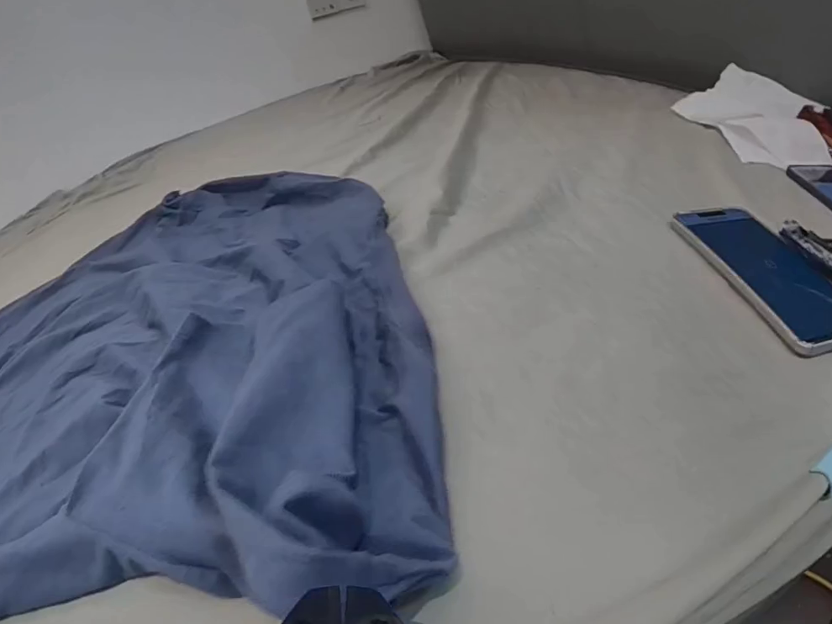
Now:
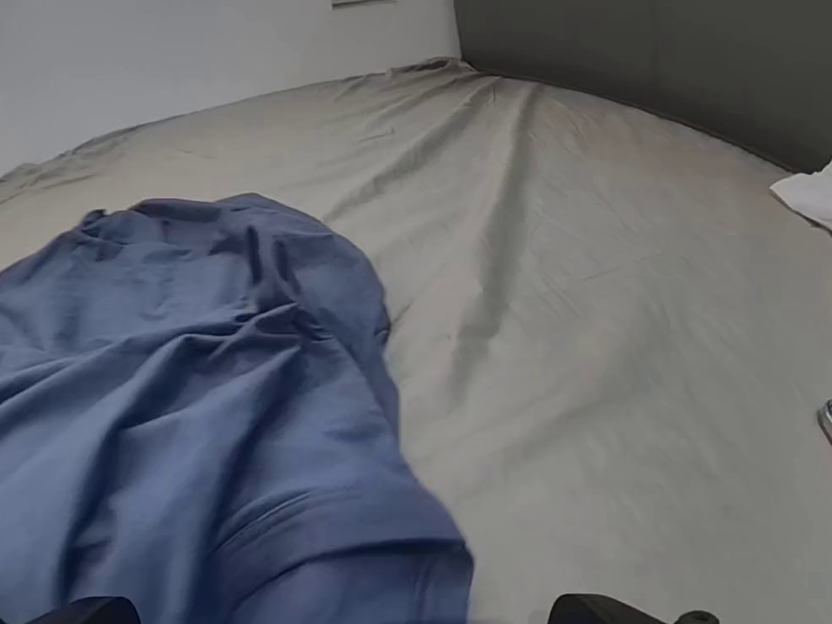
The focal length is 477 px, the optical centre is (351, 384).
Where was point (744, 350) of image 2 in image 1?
[617, 199]
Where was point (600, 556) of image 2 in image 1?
[513, 287]
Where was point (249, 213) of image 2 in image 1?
[288, 178]
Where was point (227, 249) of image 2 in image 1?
[277, 202]
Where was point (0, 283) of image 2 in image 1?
[97, 255]
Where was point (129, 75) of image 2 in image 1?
[142, 102]
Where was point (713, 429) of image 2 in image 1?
[586, 235]
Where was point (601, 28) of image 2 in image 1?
[540, 7]
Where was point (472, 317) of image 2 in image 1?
[439, 209]
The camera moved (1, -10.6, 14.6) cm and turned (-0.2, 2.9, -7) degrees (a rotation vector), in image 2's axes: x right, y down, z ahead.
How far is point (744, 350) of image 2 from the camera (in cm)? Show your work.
In image 1: (617, 199)
Lens distortion: too large to triangulate
Depth ~ 19.3 cm
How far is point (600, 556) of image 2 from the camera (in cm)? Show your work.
In image 1: (513, 287)
Lens distortion: too large to triangulate
Depth ~ 13.8 cm
